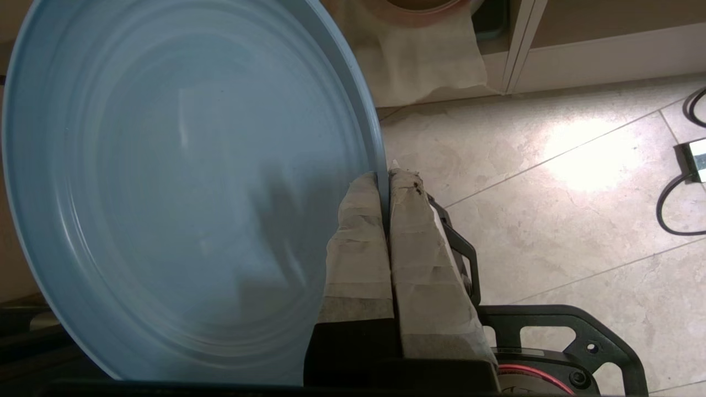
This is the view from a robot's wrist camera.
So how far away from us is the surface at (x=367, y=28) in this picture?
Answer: That's 59.9 centimeters.
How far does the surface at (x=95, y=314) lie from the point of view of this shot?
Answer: Close to 17.8 centimeters.
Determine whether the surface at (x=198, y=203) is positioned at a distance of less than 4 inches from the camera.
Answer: nope
